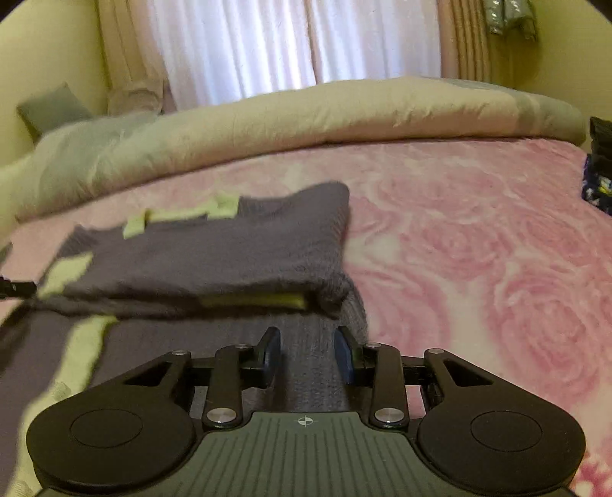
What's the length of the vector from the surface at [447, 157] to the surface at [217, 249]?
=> 0.431 m
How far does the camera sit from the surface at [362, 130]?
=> 0.524 m
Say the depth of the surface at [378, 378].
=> 0.075 m
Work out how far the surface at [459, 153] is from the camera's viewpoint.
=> 0.455 m
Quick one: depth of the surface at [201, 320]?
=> 0.193 m
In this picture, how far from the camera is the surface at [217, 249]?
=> 0.232 m
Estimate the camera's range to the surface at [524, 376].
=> 0.124 m
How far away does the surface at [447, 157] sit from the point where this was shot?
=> 0.443 m
